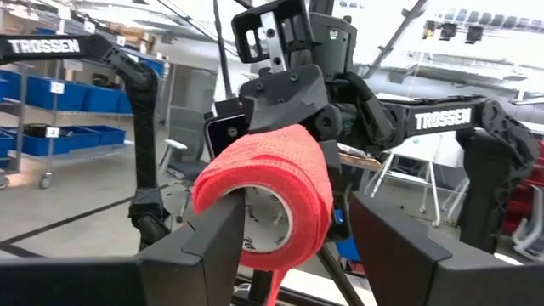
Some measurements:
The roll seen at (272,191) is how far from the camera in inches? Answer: Estimated at 3.7 inches.
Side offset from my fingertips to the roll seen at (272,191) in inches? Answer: 0.4 inches left, more or less.
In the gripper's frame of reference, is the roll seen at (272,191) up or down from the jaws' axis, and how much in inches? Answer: 0.4 inches up.
